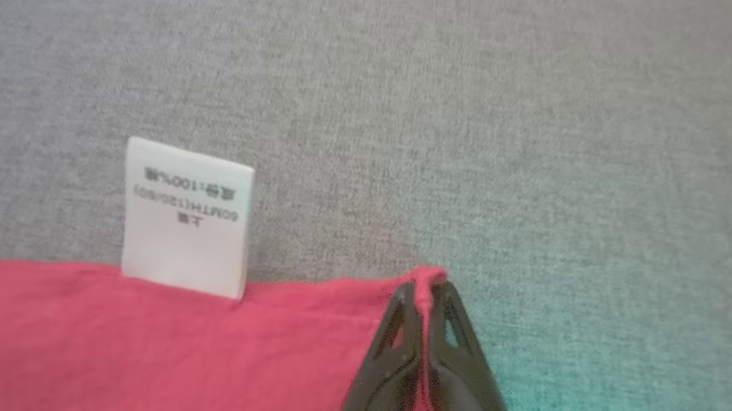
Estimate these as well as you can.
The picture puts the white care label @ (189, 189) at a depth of 8.6 cm.
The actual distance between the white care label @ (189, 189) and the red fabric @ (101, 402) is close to 5.0 cm.
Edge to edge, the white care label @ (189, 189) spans 2.6 cm.
